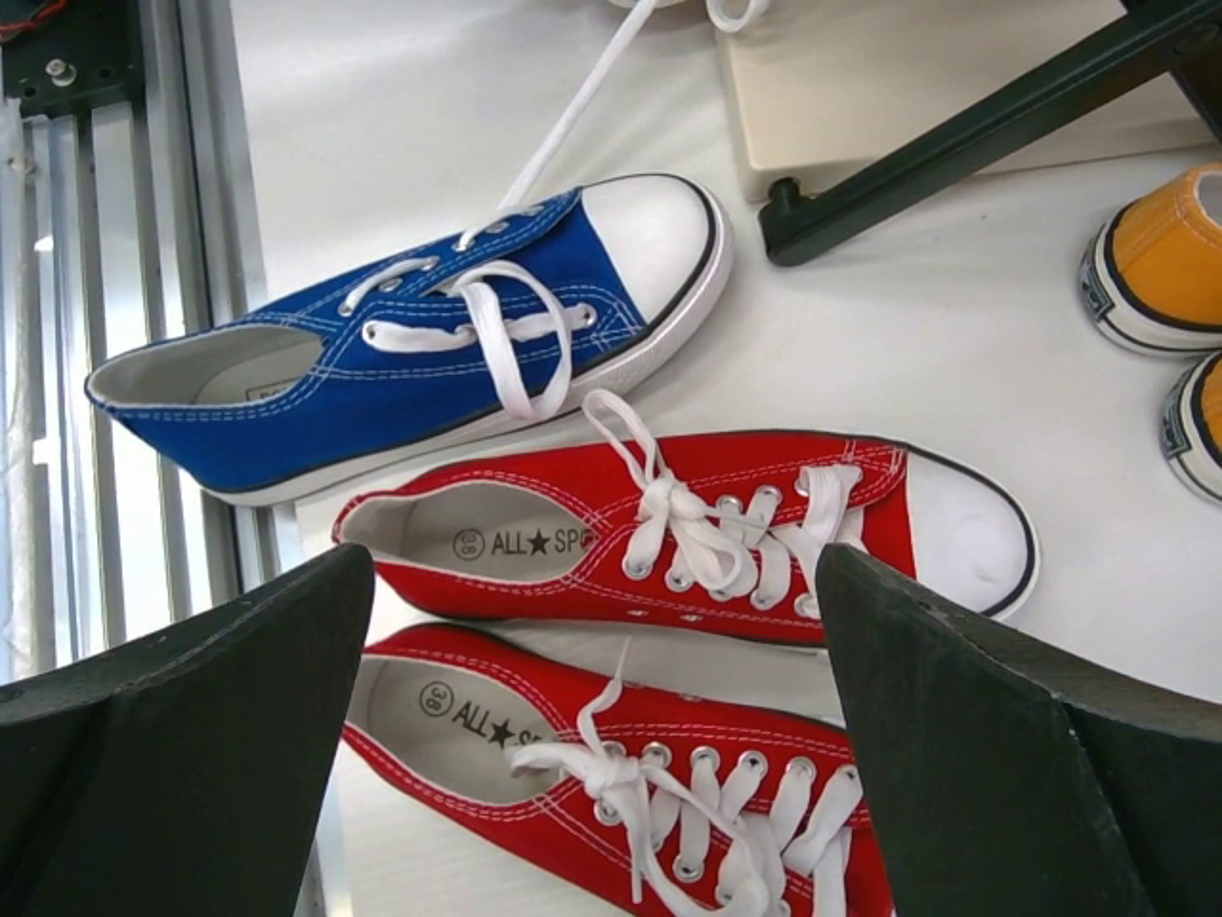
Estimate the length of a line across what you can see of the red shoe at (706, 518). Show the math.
Real size ≈ 23.3 cm
Endpoints: (370, 493), (1034, 543)
Size in pixels = √((1034 - 370)² + (543 - 493)²) = 666 px
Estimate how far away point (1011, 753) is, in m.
0.08
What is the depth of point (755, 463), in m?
0.28
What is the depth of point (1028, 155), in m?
0.34
